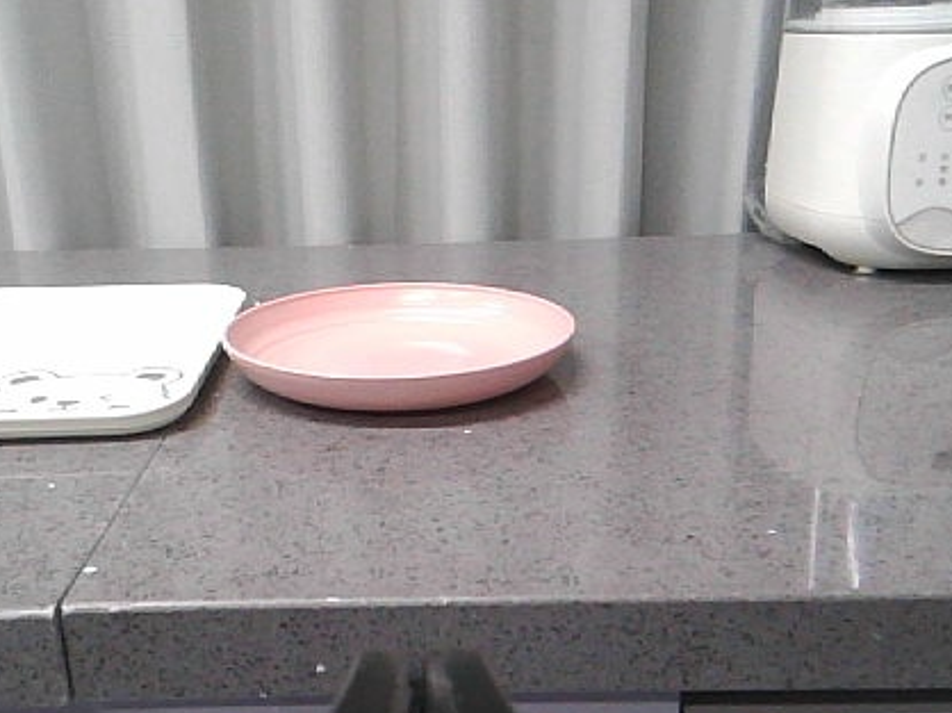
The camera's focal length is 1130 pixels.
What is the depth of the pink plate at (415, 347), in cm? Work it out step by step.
Real span ≈ 18.4 cm
Edges: (226, 347), (565, 347)
Span in the image = 565 - 226 = 339 px
Distance from the camera = focal length * real span / span in the image = 1130 * 18.4 / 339 = 61.3 cm
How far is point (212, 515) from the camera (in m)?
0.466
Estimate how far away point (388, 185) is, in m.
1.001
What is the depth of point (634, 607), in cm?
39.6
